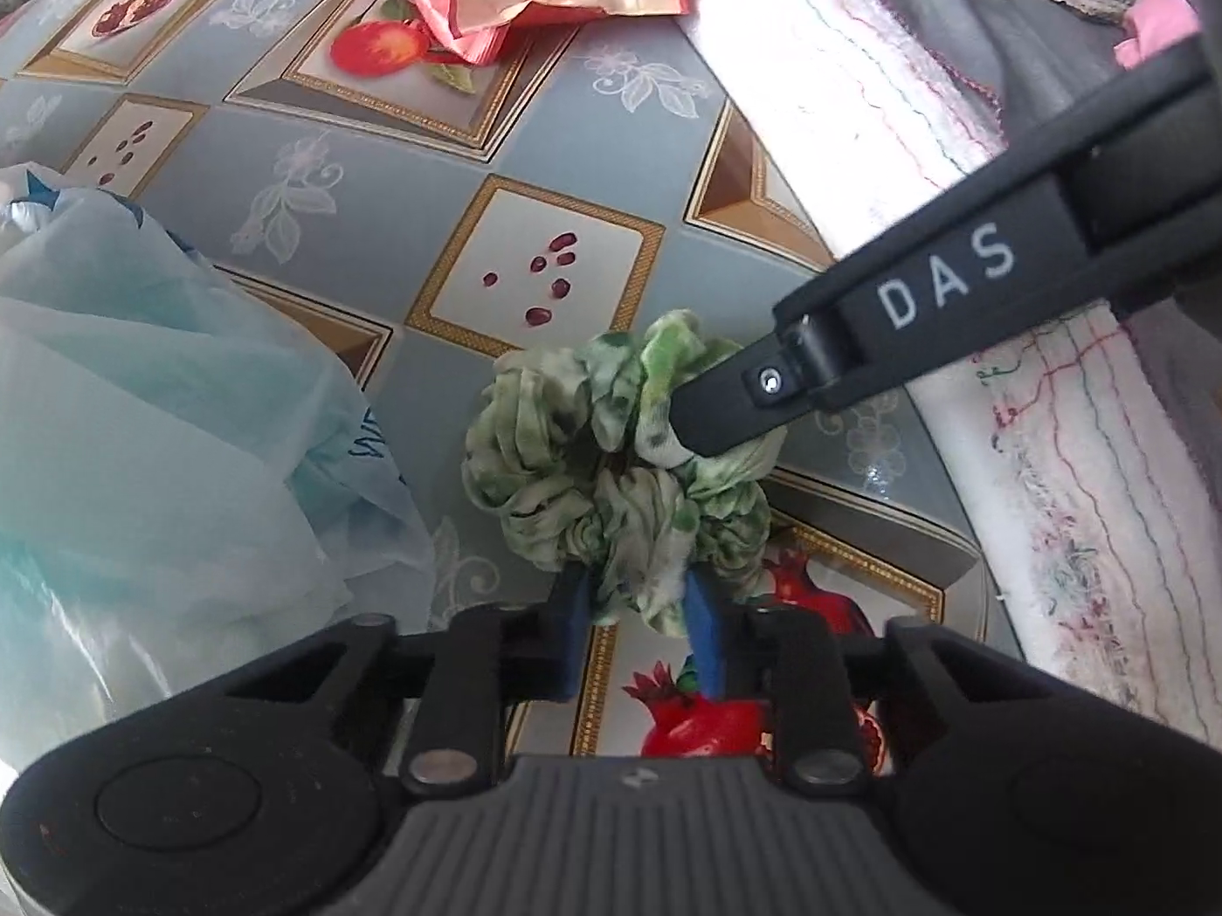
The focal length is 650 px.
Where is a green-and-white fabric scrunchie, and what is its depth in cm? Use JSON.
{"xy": [562, 467], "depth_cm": 15.5}
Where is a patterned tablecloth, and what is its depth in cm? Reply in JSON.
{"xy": [352, 214], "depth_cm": 20.4}
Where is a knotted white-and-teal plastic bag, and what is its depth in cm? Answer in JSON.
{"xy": [107, 441], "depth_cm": 8.5}
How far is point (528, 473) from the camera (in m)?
0.152
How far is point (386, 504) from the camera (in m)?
0.164
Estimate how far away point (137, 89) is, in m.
0.213
